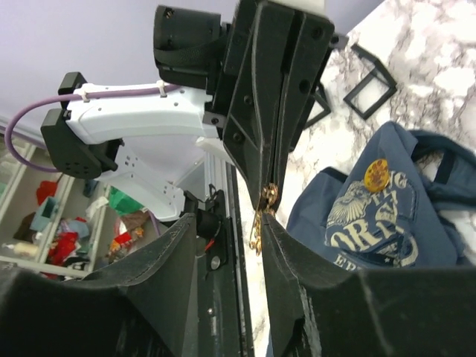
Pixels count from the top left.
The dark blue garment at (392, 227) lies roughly 10.5 inches from the fingertips.
